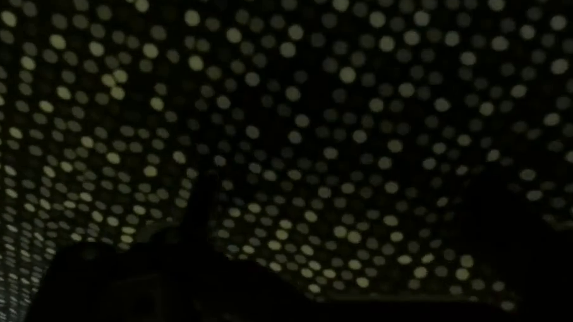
how far is the spot at (108, 31) from the spot at (430, 213) in real life
Answer in mm. No need to be exact.
Around 121mm, point to point.
Please report the distance between the lens and the spot at (332, 47). Answer in mm. No need to be exact.
That's 136mm.
I'd like the distance from the camera to the spot at (108, 31). Answer in mm. No need to be exact.
It's about 136mm away.
I want to know how far the spot at (24, 38) is from the spot at (378, 207). Answer in mm. No need to be exact.
Around 128mm.
Depth of the spot at (376, 253) from the viewer? Answer in mm. No need to be exact.
Roughly 171mm from the viewpoint.
quick q: the spot at (430, 213) farther from cam than the spot at (24, 38)?
yes
Judging from the image, how far is the spot at (139, 216) from the spot at (332, 47)? Answer in mm. No need to be exact.
Around 97mm, point to point.
